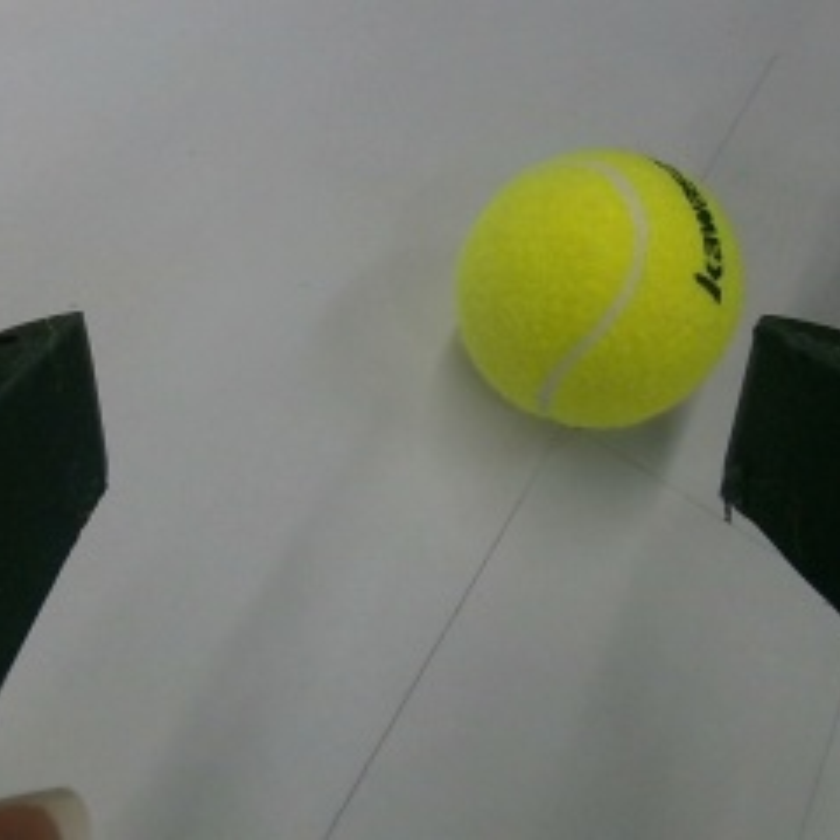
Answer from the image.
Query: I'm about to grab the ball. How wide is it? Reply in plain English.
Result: About 63mm.
